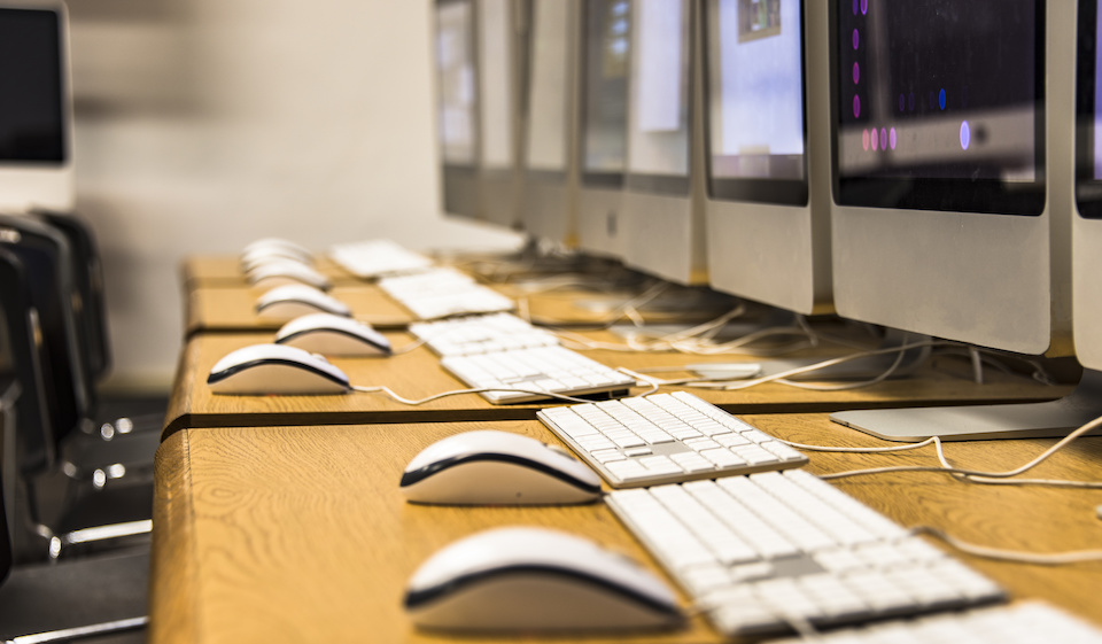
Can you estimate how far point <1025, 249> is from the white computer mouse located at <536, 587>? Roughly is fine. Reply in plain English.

They're about 36 centimetres apart.

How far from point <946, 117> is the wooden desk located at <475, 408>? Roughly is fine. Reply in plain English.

I'd say 33 centimetres.

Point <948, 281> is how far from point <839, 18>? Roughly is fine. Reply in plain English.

19 centimetres or so.

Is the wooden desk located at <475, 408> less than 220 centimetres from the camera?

yep

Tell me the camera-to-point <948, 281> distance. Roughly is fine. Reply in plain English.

About 92 centimetres from the camera.

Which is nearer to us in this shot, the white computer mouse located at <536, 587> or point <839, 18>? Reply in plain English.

The white computer mouse located at <536, 587>, by the look of it.

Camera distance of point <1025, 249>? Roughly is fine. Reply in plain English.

Maybe 86 centimetres.

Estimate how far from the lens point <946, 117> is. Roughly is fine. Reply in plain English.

It's about 91 centimetres away.

